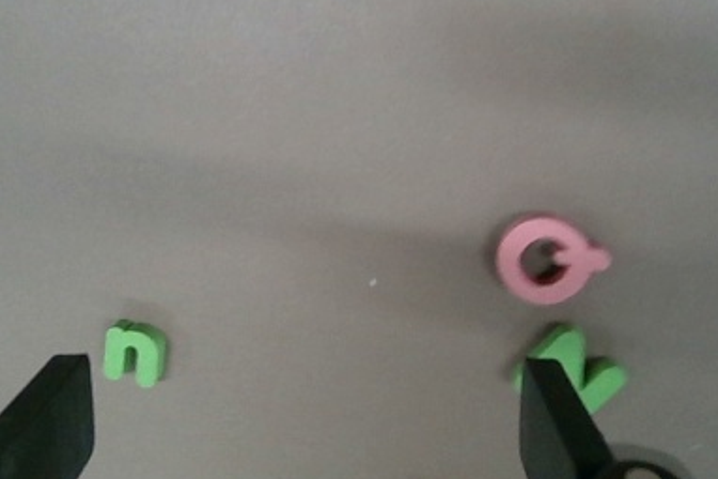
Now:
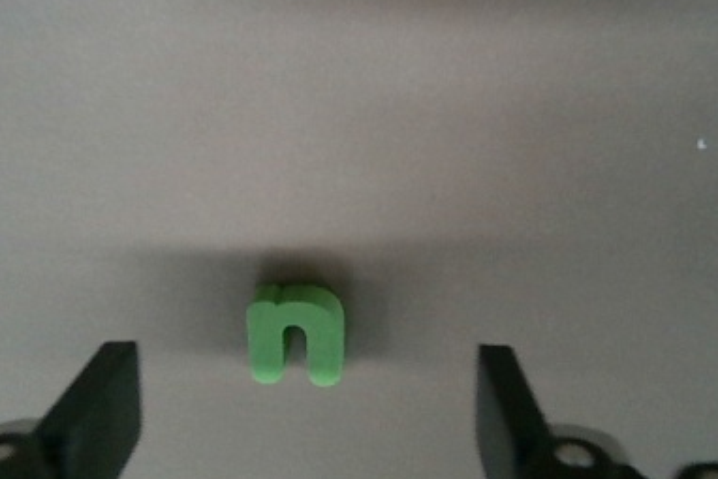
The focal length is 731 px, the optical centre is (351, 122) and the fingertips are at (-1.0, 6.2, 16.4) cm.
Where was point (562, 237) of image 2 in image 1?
[293, 321]
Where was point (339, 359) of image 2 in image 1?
[155, 372]
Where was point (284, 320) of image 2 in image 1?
[127, 342]
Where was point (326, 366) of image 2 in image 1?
[147, 375]
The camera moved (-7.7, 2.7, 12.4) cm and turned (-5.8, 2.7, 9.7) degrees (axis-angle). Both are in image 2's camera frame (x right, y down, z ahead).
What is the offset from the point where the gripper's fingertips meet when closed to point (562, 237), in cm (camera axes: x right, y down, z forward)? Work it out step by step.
In image 1: (293, 321)
Lens distortion: small
Without the rotation = (293, 321) rotated by (5.8, -2.7, -9.7) degrees = (288, 254)
Disparity in x = 288 - 562 = -274 px
Pixels from centre = 288 - 351 = -63 px
Depth = (focal length * move right - pixels from centre * move ahead) / disparity = (731 * (-7.7) - (-63) * 12.4) / (-274) = (-5628.7 - (-781.2)) / (-274) = -4847.5 / (-274) = 17.7 cm
Right of the camera = (x - centre x) * depth / focal length = (562 - 351) * 17.7 / 731 = 5.1 cm
Down from the camera = (y - centre y) * depth / focal length = (237 - 122) * 17.7 / 731 = 2.8 cm
Offset = (right, down, depth) - fingertips = (5.1, 2.8, 17.7) - (-1.0, 6.2, 16.4) = (6.1, -3.4, 1.3) cm
Between the fingers? no
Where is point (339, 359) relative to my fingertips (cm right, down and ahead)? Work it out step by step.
In image 1: (155, 372)
Lens distortion: small
Without the rotation = (155, 372) rotated by (5.8, -2.7, -9.7) degrees = (163, 326)
Disparity in x = 163 - 339 = -176 px
Pixels from centre = 163 - 351 = -188 px
Depth = (focal length * move right - pixels from centre * move ahead) / disparity = (731 * (-7.7) - (-188) * 12.4) / (-176) = (-5628.7 - (-2331.2)) / (-176) = -3297.5 / (-176) = 18.7 cm
Right of the camera = (x - centre x) * depth / focal length = (339 - 351) * 18.7 / 731 = -0.3 cm
Down from the camera = (y - centre y) * depth / focal length = (359 - 122) * 18.7 / 731 = 6.1 cm
Offset = (right, down, depth) - fingertips = (-0.3, 6.1, 18.7) - (-1.0, 6.2, 16.4) = (0.7, -0.1, 2.3) cm
Between the fingers? no
